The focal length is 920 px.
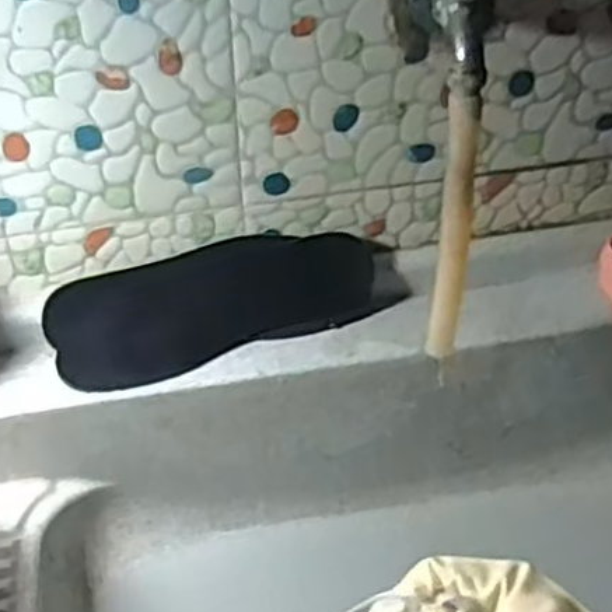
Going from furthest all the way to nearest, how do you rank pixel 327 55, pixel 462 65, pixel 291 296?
1. pixel 291 296
2. pixel 327 55
3. pixel 462 65

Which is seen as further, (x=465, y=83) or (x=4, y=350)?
(x=4, y=350)

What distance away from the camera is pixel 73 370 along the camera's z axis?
64.1cm

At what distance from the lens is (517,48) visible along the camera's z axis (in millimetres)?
635

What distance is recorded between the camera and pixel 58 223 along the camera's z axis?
64.1cm

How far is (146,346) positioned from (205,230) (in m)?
0.10

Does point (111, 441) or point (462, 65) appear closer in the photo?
point (462, 65)

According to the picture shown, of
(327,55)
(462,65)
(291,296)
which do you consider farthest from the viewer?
(291,296)

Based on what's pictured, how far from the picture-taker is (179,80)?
0.60m

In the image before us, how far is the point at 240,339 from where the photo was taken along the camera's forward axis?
663 millimetres

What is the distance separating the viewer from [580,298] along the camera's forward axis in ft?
2.31

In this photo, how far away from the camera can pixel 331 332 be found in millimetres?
678

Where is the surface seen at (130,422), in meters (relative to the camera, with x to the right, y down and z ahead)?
(-0.125, 0.083, 0.645)

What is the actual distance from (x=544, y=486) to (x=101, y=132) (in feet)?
1.47

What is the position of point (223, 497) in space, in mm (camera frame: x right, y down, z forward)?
(-65, 151, 709)

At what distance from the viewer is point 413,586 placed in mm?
464

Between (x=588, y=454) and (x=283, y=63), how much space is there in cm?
39.4

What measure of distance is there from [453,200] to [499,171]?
0.453ft

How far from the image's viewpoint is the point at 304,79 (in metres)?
0.61

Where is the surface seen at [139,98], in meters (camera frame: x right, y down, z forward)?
(-0.109, -0.135, 0.600)

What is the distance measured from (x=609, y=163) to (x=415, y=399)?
22.7cm

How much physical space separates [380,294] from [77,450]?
0.25 metres
